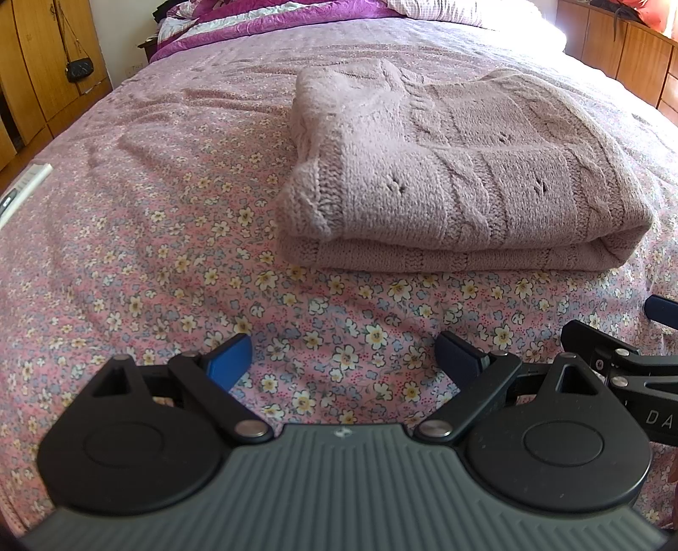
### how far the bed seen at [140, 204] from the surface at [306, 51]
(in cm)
48.9 cm

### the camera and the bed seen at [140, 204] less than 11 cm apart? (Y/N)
N

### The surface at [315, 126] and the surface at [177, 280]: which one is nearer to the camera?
the surface at [315, 126]

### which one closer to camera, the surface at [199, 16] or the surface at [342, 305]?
the surface at [342, 305]

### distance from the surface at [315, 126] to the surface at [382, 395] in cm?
11.7 cm

